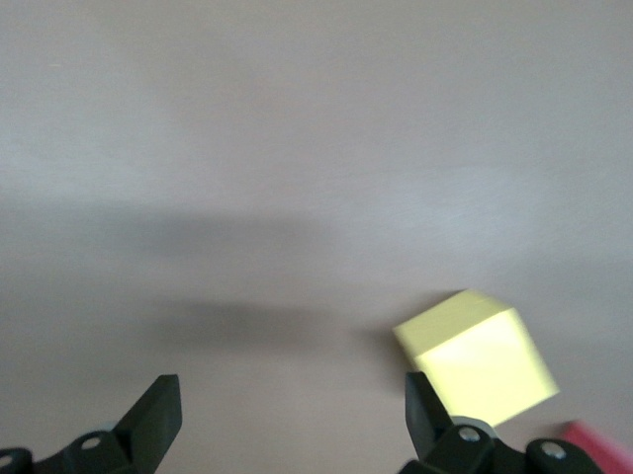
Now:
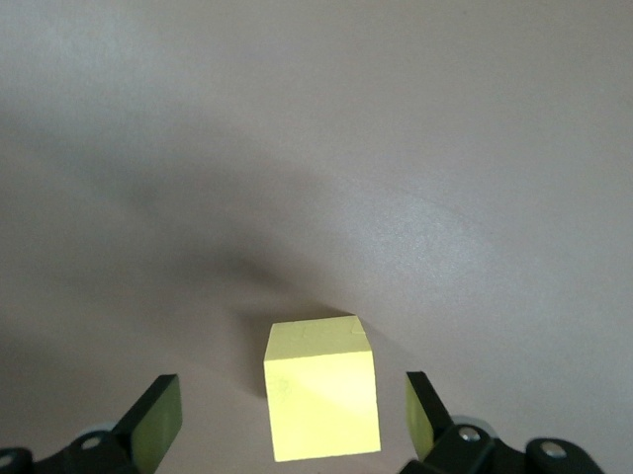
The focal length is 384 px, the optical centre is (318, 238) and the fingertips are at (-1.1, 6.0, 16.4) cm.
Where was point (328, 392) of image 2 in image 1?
[484, 361]
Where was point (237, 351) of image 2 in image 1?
[375, 363]
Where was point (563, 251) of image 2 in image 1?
[624, 155]
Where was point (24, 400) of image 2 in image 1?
out of view
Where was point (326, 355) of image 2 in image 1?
[465, 331]
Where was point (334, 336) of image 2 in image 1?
[460, 313]
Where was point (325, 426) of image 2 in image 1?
[493, 390]
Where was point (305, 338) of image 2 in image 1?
[435, 325]
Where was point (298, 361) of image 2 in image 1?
[443, 346]
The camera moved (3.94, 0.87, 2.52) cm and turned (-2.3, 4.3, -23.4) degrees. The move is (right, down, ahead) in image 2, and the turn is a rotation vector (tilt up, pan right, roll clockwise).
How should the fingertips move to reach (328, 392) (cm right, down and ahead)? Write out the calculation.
Same point in image 1: (484, 361)
Lens distortion: small
With the camera's turn undone = (484, 361) rotated by (2.3, -4.3, 23.4) degrees = (393, 390)
Shift in x = 393 - 328 = 65 px
Pixels from centre = 393 - 318 = 75 px
Depth = (focal length * move right - pixels from centre * move ahead) / shift = (384 * 3.94 - 75 * 2.52) / 65 = (1512.96 - 189) / 65 = 1323.96 / 65 = 20.4 cm
Right of the camera = (x - centre x) * depth / focal length = (328 - 318) * 20.4 / 384 = 0.5 cm
Down from the camera = (y - centre y) * depth / focal length = (392 - 238) * 20.4 / 384 = 8.2 cm
From the fingertips = (right, down, depth) - fingertips = (0.5, 8.2, 20.4) - (-1.1, 6.0, 16.4) = (1.6, 2.2, 4.0) cm
Between the fingers? no
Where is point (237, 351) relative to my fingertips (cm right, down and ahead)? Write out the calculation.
Same point in image 1: (375, 363)
Lens distortion: small
With the camera's turn undone = (375, 363) rotated by (2.3, -4.3, 23.4) degrees = (296, 353)
Shift in x = 296 - 237 = 59 px
Pixels from centre = 296 - 318 = -22 px
Depth = (focal length * move right - pixels from centre * move ahead) / shift = (384 * 3.94 - (-22) * 2.52) / 59 = (1512.96 - (-55.44)) / 59 = 1568.4 / 59 = 26.6 cm
Right of the camera = (x - centre x) * depth / focal length = (237 - 318) * 26.6 / 384 = -5.6 cm
Down from the camera = (y - centre y) * depth / focal length = (351 - 238) * 26.6 / 384 = 7.8 cm
From the fingertips = (right, down, depth) - fingertips = (-5.6, 7.8, 26.6) - (-1.1, 6.0, 16.4) = (-4.5, 1.8, 10.2) cm
Between the fingers? no
